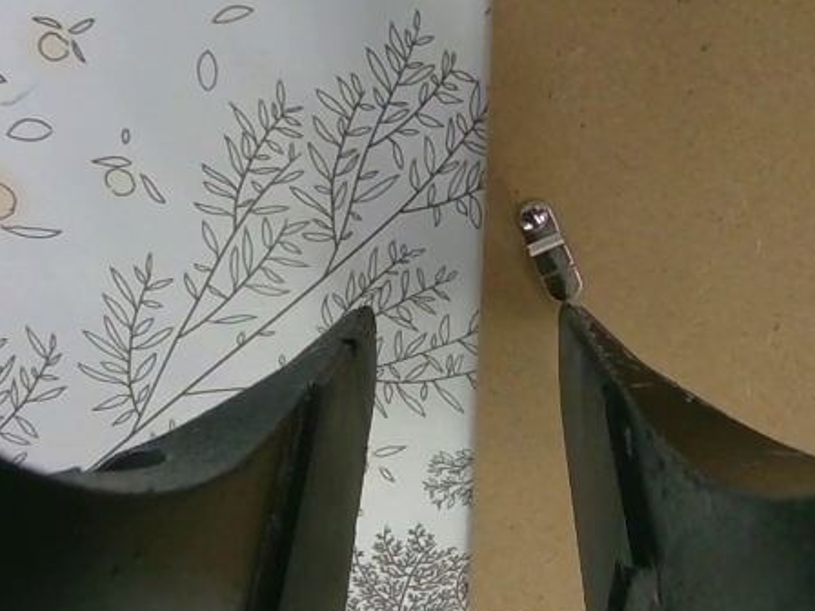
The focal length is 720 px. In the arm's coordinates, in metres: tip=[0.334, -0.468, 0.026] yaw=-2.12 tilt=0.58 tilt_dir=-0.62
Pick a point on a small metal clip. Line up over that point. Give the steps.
Small metal clip: pixel (550, 255)
Spot straight below the gripper: (463, 307)
Error right in the image ≈ 0.019 m
Error up in the image ≈ 0.013 m
Image right, in the arm's axes = (cos(yaw), sin(yaw)) = (cos(-2.12), sin(-2.12)) = (-0.522, -0.853)
Image up, in the arm's axes = (-sin(yaw), cos(yaw)) = (0.853, -0.522)
Move = error right × image right + error up × image up = 0.019 × (-0.522, -0.853) + 0.013 × (0.853, -0.522) = (0.001, -0.023) m
Goal = tip + move = (0.334, -0.468) + (0.001, -0.023) = (0.335, -0.491) m
Distance to move = √(0.001² + (-0.023)²) = 0.023 m
Lined up before moving (within 0.02 m)? 0.023 ≥ 0.02, so no
